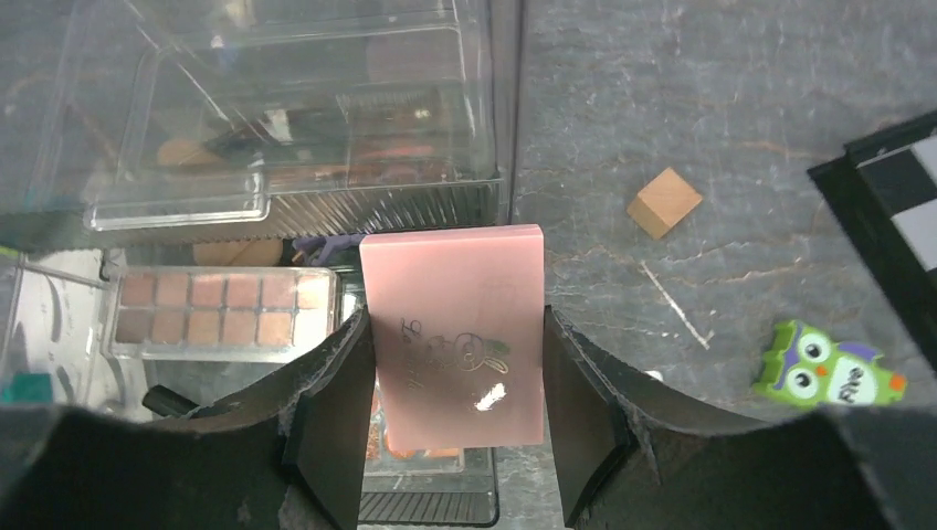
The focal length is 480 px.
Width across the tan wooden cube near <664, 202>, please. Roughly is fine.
Approx. 39 millimeters.
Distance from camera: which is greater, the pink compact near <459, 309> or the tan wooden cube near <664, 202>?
The tan wooden cube.
